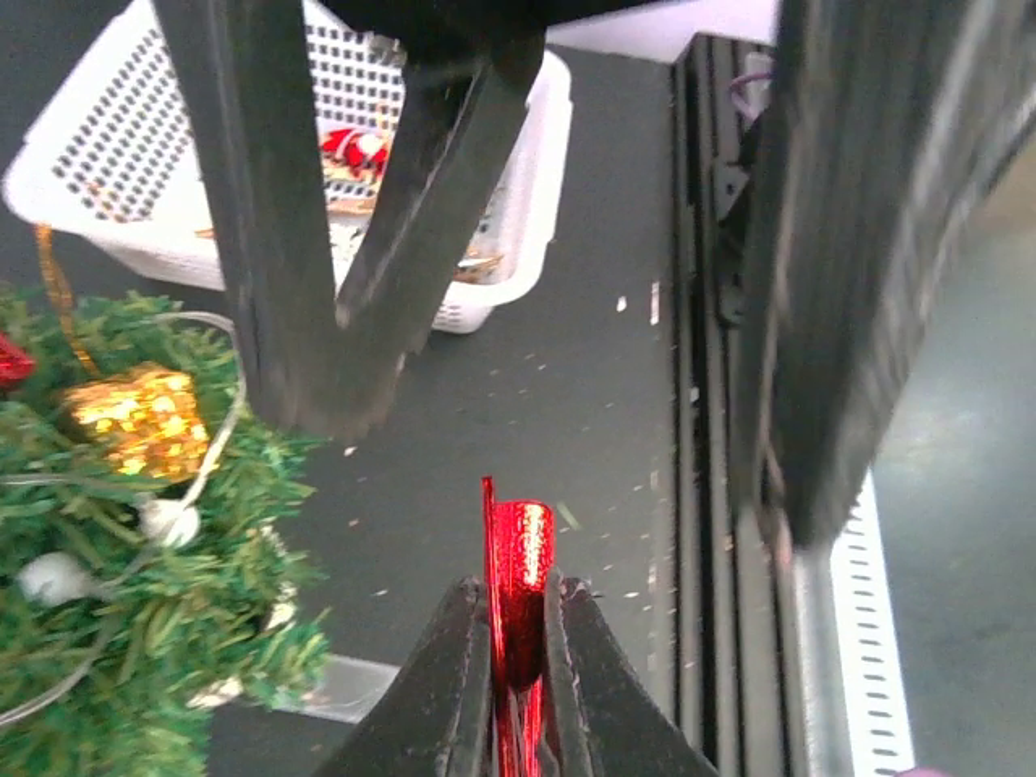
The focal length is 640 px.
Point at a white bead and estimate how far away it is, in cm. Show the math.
Location: (52, 581)
Edges: (48, 553), (62, 603)
Size in the image = sqrt((62 - 48)**2 + (603 - 553)**2) = 52 px
Physical size ~ 1.4 cm
Depth = focal length * physical size / size in the image = 640 * 1.4 / 52 = 17.2 cm
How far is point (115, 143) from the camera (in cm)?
47.7
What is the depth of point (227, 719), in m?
0.372
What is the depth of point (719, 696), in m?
0.411
